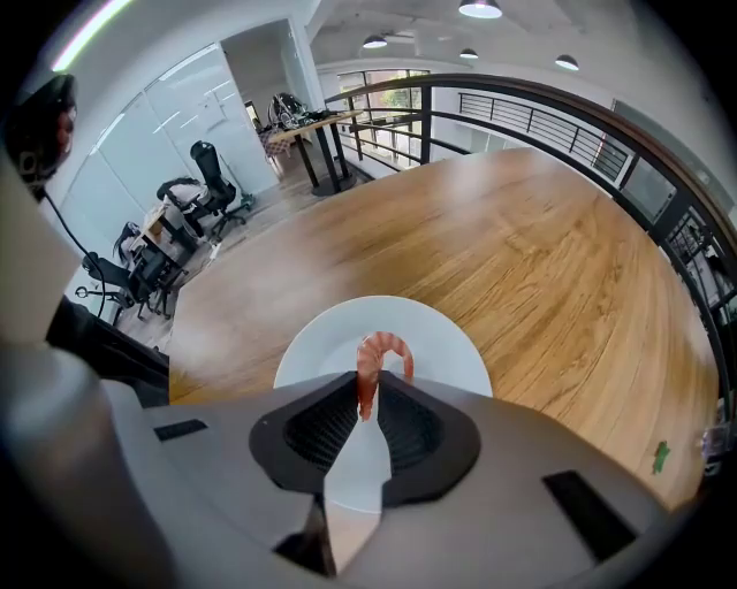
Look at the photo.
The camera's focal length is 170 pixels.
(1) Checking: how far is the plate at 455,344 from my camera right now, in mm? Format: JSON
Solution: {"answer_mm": 142}
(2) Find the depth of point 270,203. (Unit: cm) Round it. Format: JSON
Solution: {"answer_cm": 196}
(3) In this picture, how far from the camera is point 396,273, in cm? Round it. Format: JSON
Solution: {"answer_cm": 19}
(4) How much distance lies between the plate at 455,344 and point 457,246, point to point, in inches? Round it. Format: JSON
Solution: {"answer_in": 5}
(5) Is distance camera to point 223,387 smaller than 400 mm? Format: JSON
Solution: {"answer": true}
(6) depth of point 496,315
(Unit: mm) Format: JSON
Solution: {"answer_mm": 149}
